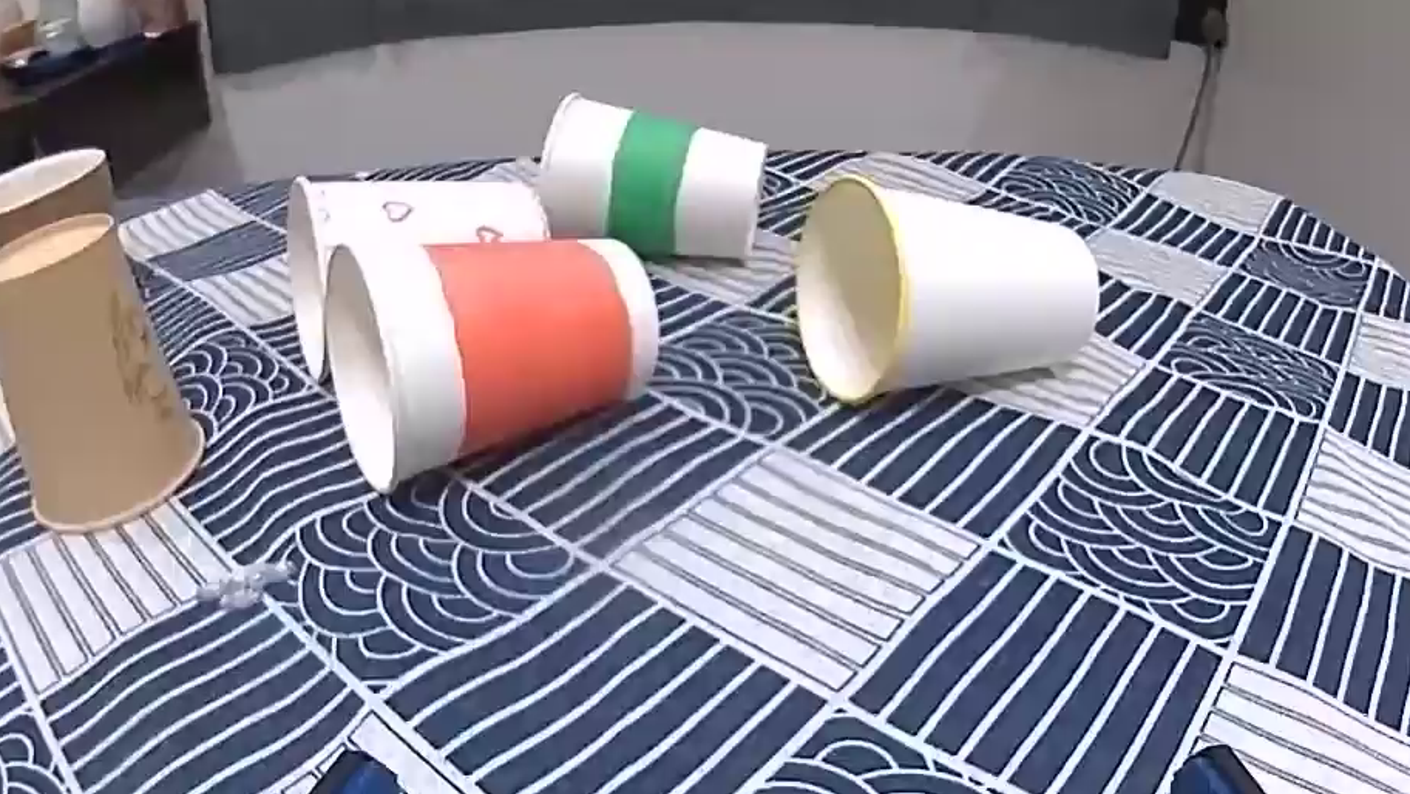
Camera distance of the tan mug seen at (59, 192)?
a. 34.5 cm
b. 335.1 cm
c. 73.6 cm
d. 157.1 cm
a.
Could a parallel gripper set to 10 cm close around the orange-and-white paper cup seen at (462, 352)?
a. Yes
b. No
a.
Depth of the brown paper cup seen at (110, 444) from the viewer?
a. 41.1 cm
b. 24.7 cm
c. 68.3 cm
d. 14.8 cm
b.
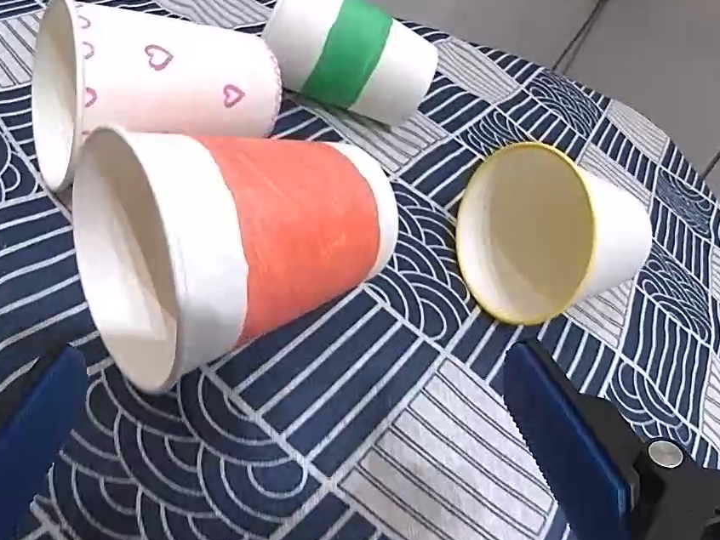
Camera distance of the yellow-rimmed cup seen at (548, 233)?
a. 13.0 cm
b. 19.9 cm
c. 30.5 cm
b.
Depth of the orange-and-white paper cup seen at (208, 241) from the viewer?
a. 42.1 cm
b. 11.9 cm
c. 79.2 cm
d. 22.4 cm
b.
